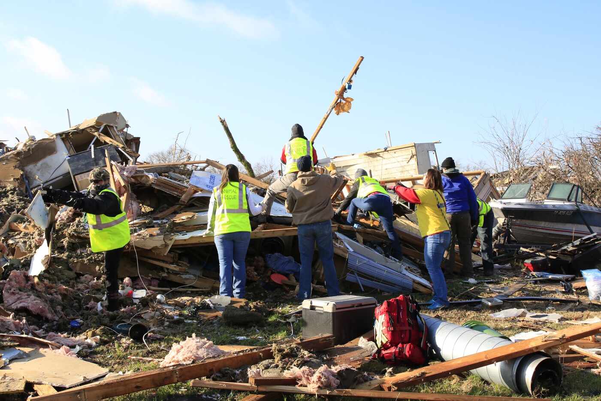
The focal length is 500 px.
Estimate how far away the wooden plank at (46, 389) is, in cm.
342.4
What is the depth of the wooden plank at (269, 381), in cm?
348.2
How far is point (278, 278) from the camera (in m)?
7.816
